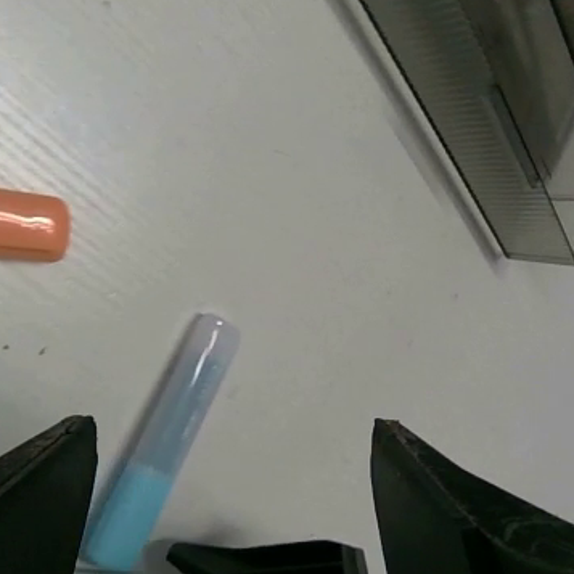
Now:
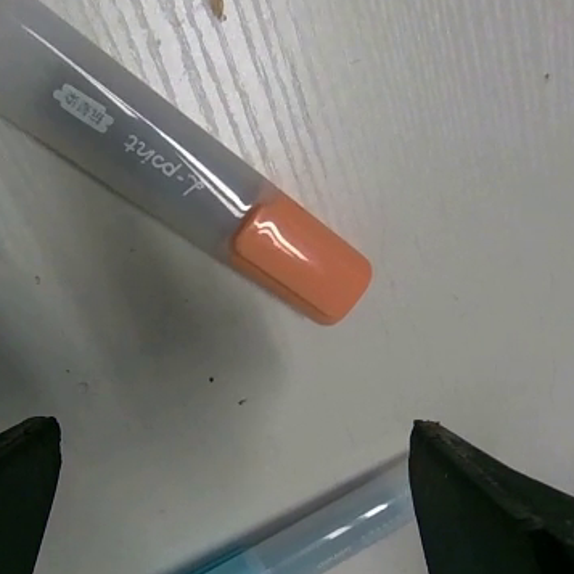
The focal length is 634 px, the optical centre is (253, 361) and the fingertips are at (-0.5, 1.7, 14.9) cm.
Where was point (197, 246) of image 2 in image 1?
out of view
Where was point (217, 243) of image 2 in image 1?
out of view
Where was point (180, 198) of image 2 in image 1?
out of view
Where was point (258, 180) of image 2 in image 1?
out of view
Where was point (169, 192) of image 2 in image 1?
out of view
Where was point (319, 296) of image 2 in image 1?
[36, 240]
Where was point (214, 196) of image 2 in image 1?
out of view
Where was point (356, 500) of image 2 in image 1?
[179, 378]
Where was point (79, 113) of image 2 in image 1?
out of view
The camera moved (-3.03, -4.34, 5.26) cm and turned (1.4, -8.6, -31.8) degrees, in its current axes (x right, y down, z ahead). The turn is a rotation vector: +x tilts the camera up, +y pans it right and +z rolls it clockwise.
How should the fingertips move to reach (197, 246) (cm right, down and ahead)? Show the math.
Match in image 1: out of view, so can't triangulate
Depth: about 16.9 cm
Right of the camera = (x - centre x) * depth / focal length = (197 - 253) * 16.9 / 634 = -1.5 cm
Down from the camera = (y - centre y) * depth / focal length = (246 - 361) * 16.9 / 634 = -3.1 cm
Offset = (right, down, depth) - fingertips = (-1.5, -3.1, 16.9) - (-0.5, 1.7, 14.9) = (-1.0, -4.8, 2.0) cm
Is that point where the fingertips would close? no
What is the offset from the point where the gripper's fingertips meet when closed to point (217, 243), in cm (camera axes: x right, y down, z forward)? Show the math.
Match in image 1: out of view, so can't triangulate
Depth: about 16.3 cm
Right of the camera = (x - centre x) * depth / focal length = (217 - 253) * 16.3 / 634 = -0.9 cm
Down from the camera = (y - centre y) * depth / focal length = (243 - 361) * 16.3 / 634 = -3.0 cm
Offset = (right, down, depth) - fingertips = (-0.9, -3.0, 16.3) - (-0.5, 1.7, 14.9) = (-0.4, -4.7, 1.4) cm
Is that point where the fingertips would close? no
